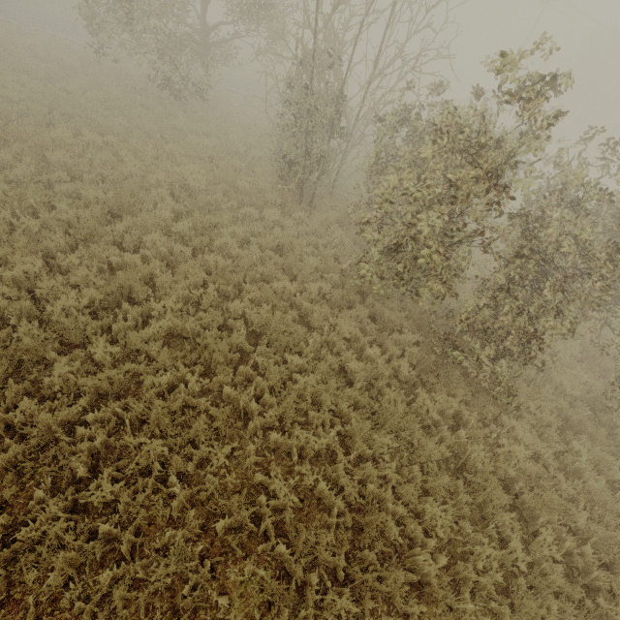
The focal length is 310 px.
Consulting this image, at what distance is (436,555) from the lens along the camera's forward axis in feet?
14.1

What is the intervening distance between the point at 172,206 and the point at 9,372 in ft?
18.8

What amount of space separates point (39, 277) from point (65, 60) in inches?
691

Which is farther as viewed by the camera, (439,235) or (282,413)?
(439,235)

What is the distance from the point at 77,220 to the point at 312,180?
6583mm

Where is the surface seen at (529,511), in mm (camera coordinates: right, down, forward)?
(3644, 3338, 5148)

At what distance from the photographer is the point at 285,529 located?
4211 millimetres

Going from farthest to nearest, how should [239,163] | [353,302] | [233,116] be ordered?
[233,116] → [239,163] → [353,302]

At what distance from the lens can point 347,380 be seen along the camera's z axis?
633 cm

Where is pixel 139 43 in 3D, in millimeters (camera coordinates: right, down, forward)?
(-8498, -13264, 15406)

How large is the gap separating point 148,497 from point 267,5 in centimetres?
1826

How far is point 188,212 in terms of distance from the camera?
907 centimetres

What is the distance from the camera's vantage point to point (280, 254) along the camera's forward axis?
9023 mm

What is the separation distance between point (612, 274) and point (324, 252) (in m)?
6.21

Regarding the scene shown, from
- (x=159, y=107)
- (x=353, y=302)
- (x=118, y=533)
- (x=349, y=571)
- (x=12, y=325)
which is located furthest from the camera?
(x=159, y=107)

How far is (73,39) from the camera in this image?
66.6 feet

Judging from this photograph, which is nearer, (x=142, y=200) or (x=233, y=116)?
(x=142, y=200)

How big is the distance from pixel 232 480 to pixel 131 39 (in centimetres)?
1922

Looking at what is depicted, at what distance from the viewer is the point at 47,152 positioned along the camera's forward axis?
8.98 meters

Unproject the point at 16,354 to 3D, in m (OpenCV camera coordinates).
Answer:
(-4.39, 0.66, 4.64)

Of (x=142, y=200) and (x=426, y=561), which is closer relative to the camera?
(x=426, y=561)

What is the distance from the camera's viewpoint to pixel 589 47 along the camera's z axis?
30375mm

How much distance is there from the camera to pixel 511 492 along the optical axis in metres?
5.44
